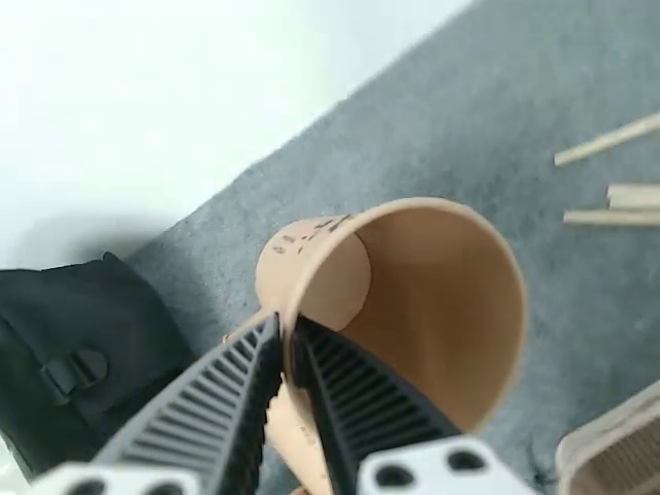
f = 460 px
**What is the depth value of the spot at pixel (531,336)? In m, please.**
Estimated at 0.325 meters.

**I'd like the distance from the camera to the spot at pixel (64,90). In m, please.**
Approximately 0.349 meters.

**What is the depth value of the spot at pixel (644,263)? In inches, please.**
The camera is 12.2 inches from the spot at pixel (644,263).

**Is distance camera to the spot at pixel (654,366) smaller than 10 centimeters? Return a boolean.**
false

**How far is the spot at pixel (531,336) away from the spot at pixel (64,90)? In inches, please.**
Just about 15.1 inches.

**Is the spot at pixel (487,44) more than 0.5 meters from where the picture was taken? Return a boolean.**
false

